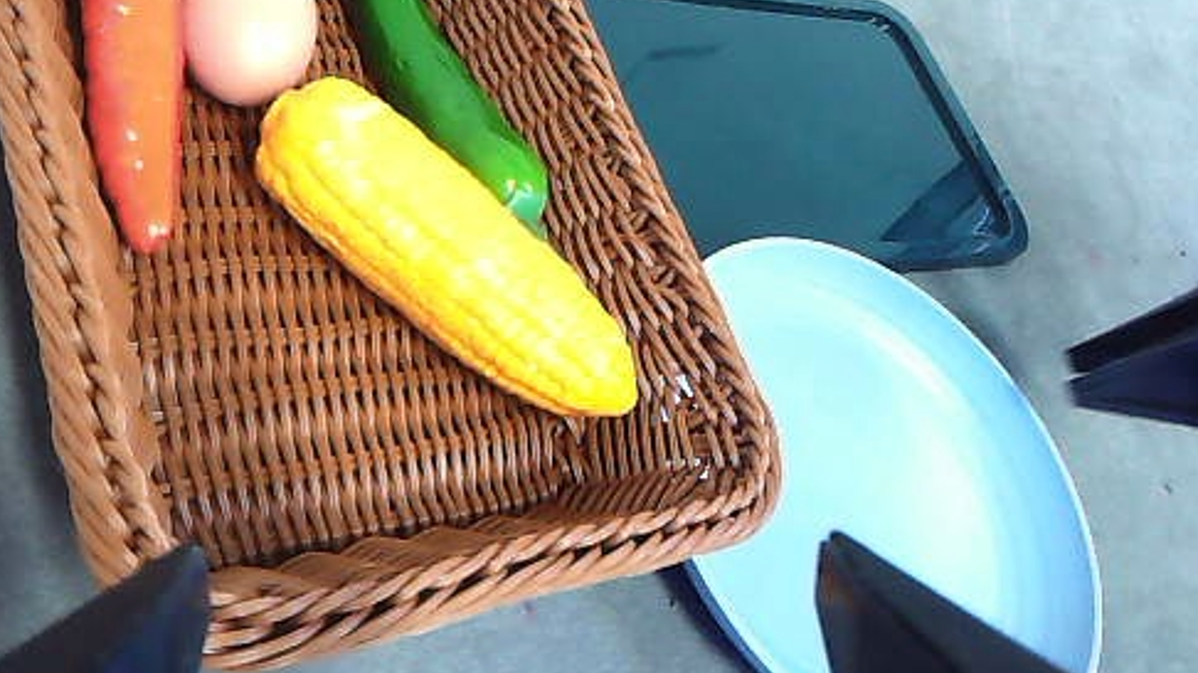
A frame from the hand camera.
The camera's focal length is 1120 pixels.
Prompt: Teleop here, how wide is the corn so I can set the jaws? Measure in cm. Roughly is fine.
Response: 4

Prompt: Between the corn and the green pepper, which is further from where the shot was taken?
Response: green pepper

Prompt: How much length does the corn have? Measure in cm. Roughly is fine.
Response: 14

